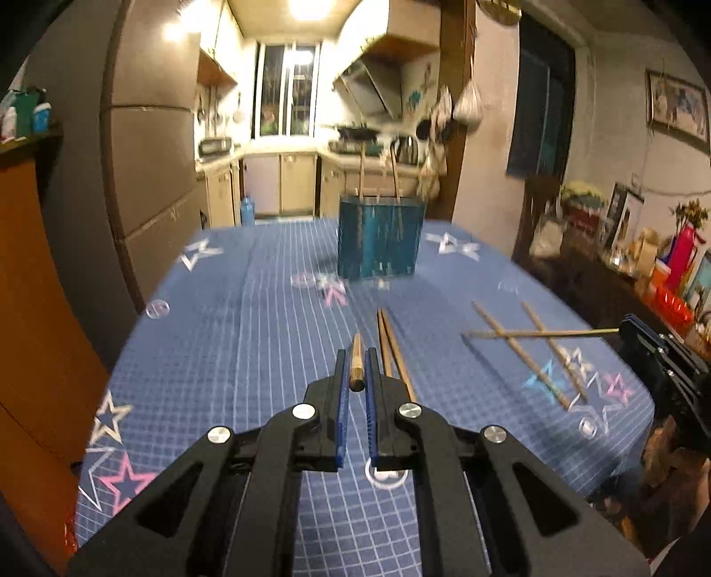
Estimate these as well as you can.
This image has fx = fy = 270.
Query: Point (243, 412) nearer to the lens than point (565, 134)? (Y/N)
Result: Y
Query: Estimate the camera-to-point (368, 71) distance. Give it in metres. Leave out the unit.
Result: 1.58
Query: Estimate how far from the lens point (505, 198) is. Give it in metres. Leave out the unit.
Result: 1.48
